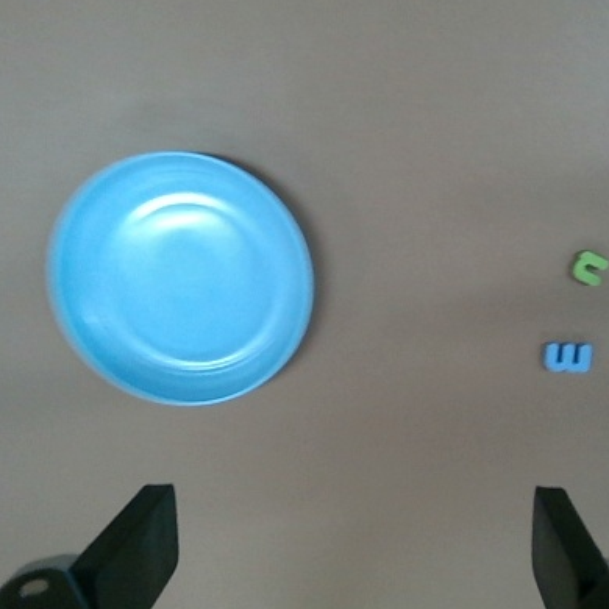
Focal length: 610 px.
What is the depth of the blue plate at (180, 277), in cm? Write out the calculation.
True size ≈ 20.2 cm
Opposite edges: (49, 278), (313, 278)
Size in the image = 313 - 49 = 264 px
Distance from the camera = focal length · true size / size in the image = 610 · 20.2 / 264 = 46.7 cm
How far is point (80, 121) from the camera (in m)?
0.461
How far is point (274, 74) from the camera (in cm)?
45.7
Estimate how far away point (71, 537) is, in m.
0.536
